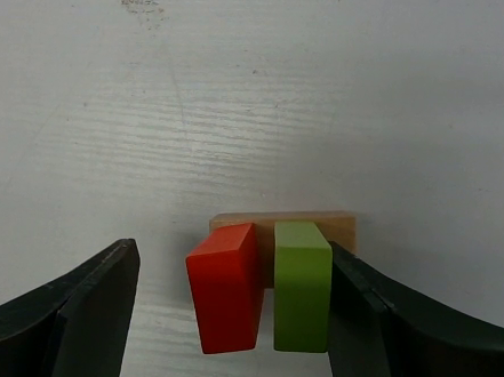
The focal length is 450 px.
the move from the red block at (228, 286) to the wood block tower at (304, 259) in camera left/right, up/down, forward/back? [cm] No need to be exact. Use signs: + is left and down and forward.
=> (-2, -1, +0)
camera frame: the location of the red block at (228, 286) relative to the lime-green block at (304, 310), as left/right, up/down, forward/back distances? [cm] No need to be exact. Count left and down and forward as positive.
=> (+2, +0, +0)
